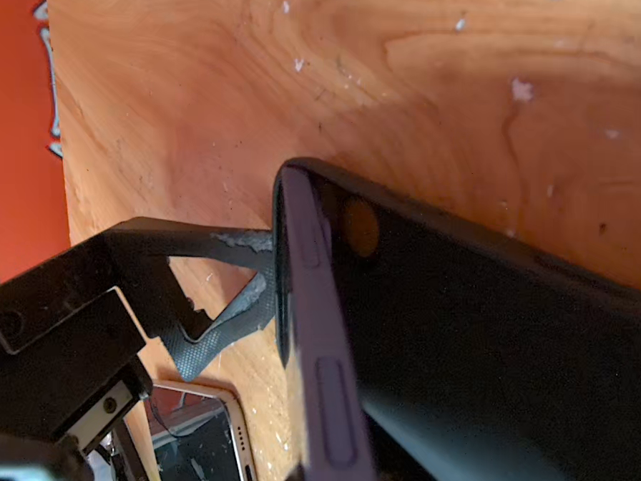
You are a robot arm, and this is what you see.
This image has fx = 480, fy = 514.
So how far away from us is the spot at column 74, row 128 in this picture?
17.7 inches
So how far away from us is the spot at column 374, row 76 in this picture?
4.9 inches
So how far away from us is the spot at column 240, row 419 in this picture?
9.3 inches
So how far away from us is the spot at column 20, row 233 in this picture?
23.2 inches
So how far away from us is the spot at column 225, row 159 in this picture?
8.1 inches
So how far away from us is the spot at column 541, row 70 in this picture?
3.5 inches
